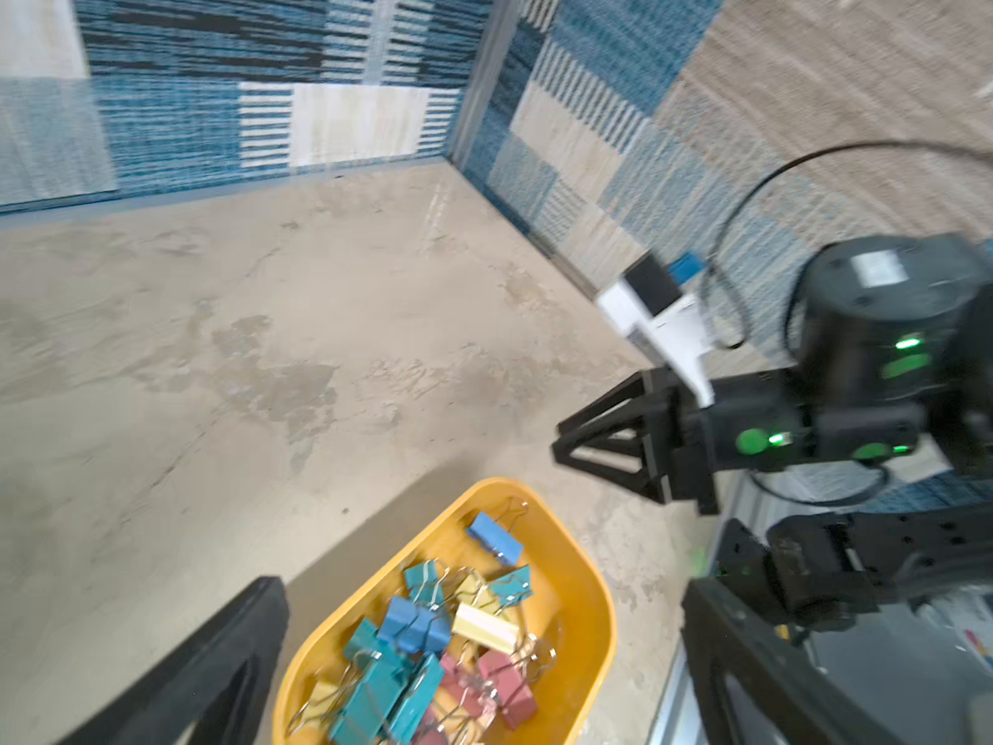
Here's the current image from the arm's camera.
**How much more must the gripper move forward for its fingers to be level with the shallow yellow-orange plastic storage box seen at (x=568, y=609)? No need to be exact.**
18 centimetres

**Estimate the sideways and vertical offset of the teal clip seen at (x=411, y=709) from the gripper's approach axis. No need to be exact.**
Left: 5 centimetres and down: 23 centimetres

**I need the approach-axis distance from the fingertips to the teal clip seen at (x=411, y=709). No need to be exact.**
9 centimetres

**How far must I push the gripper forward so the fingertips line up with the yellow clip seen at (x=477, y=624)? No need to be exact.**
13 centimetres

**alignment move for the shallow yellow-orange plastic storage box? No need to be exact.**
Right: 7 centimetres and down: 27 centimetres

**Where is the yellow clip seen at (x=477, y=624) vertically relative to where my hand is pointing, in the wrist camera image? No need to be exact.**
Down: 22 centimetres

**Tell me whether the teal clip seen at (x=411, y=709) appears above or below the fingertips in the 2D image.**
Below

